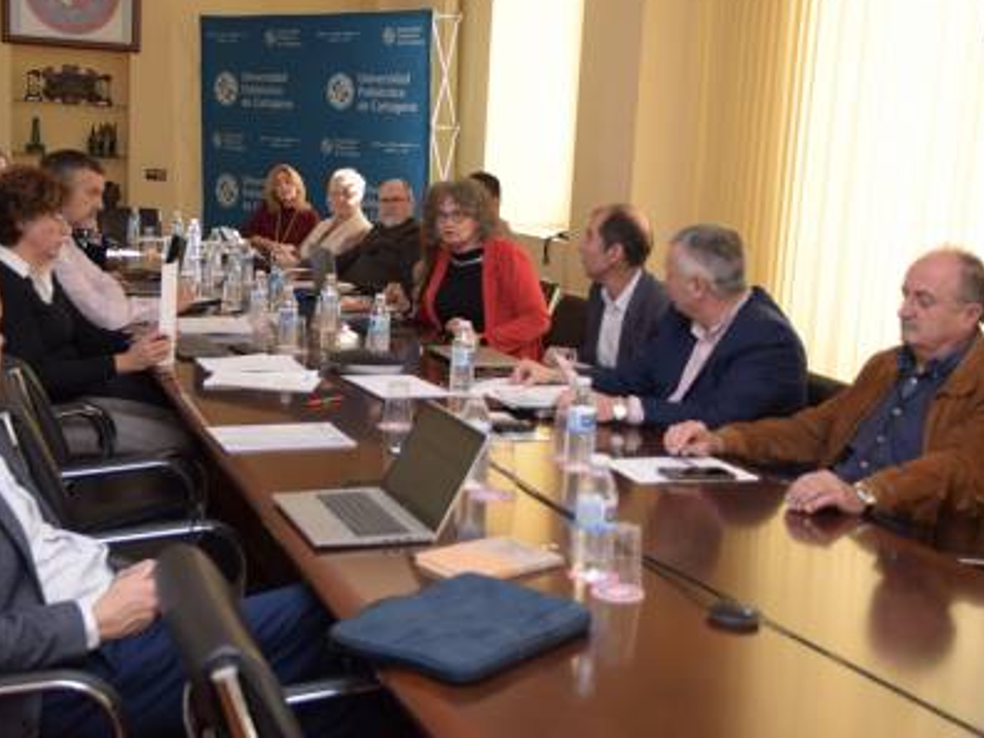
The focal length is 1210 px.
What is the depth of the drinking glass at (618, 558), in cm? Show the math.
Endpoints: (617, 522), (617, 604)
Physical size ≈ 13.0 cm
Size in pixels = 604 - 522 = 82 px
Distance = focal length × physical size / size in pixels = 1210 × 13.0 / 82 = 191.8 cm
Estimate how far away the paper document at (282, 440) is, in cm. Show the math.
Endpoints: (214, 440), (346, 435)
Physical size ≈ 30.1 cm
Size in pixels = √((346 - 214)² + (440 - 435)²) = 132 px
Distance = focal length × physical size / size in pixels = 1210 × 30.1 / 132 = 275.9 cm
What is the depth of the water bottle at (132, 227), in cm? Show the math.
Endpoints: (134, 207), (132, 246)
Physical size ≈ 24.1 cm
Size in pixels = √((134 - 132)² + (246 - 207)²) = 39 px
Distance = focal length × physical size / size in pixels = 1210 × 24.1 / 39 = 747.7 cm
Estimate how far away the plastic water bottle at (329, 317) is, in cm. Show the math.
Endpoints: (330, 273), (326, 351)
Physical size ≈ 27.2 cm
Size in pixels = √((330 - 326)² + (351 - 273)²) = 78 px
Distance = focal length × physical size / size in pixels = 1210 × 27.2 / 78 = 421.9 cm
